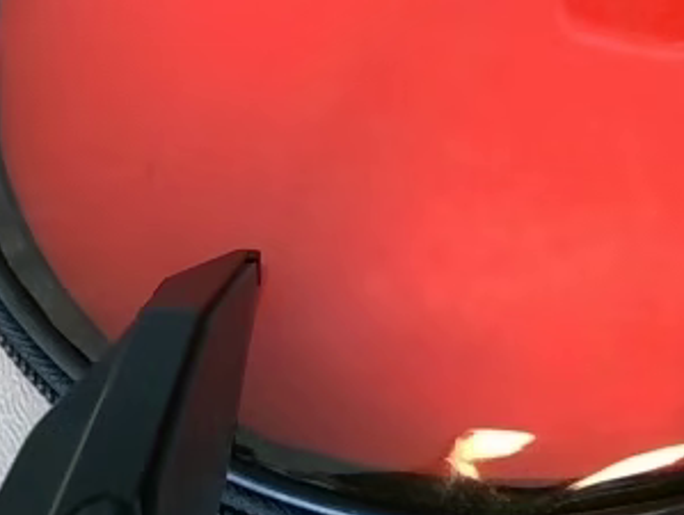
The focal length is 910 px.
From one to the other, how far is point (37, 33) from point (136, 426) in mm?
91

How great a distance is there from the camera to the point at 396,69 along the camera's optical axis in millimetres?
146

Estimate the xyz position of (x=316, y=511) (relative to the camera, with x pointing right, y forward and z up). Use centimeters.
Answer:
(-0.3, 11.8, -3.3)

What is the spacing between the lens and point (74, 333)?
0.435 feet

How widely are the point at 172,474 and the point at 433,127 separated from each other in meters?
0.075

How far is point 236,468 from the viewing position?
0.122 m

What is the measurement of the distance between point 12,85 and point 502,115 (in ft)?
0.259

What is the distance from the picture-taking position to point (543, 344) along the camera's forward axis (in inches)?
5.08

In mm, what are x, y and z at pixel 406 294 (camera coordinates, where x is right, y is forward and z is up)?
(10, 133, -5)

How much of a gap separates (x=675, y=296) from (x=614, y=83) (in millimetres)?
36

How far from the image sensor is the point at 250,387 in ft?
0.430

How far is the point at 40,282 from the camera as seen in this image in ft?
0.450

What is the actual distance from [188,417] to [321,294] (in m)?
0.045

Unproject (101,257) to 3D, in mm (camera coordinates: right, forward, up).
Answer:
(-36, 140, 0)

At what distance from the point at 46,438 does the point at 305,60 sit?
3.21 inches

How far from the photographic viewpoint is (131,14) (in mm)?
155

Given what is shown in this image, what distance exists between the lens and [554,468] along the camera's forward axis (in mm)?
123

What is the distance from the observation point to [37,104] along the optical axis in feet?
0.493
